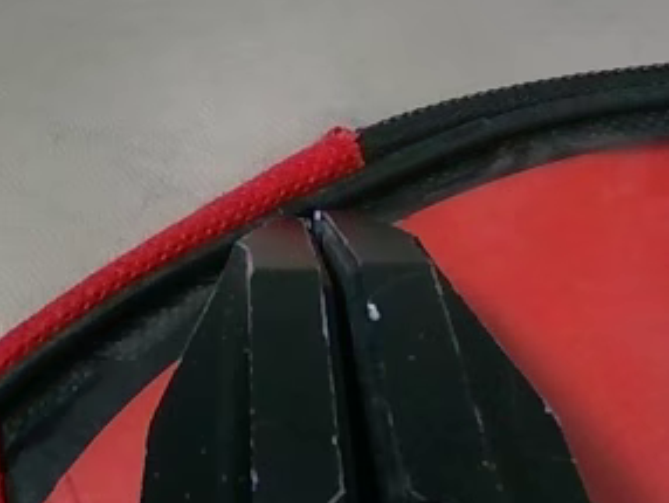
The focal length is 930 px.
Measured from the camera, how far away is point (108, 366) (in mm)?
102

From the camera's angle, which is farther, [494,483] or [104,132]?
[104,132]

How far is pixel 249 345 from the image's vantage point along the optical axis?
0.245 ft

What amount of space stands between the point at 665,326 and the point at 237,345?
0.054m

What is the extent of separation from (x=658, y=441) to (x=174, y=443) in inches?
2.22

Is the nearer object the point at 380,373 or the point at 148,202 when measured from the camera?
the point at 380,373

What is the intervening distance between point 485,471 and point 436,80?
74mm

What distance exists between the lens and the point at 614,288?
111 millimetres

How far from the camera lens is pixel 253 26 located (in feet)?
0.434

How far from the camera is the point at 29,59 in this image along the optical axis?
12.9 centimetres

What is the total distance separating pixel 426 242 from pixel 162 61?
0.155 feet

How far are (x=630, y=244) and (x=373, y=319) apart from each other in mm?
48

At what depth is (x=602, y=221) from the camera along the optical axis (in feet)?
0.376

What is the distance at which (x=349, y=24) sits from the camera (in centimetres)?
13.4

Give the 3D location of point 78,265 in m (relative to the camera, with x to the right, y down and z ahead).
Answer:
(-0.033, 0.002, 0.118)

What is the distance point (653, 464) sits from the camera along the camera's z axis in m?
0.102

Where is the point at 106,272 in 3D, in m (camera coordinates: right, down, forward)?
(-0.026, 0.002, 0.104)

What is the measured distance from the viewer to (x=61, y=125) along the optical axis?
0.407ft

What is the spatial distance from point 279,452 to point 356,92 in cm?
7.2

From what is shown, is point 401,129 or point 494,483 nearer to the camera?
point 494,483

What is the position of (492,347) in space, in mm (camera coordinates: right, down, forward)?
(12, 8, 78)
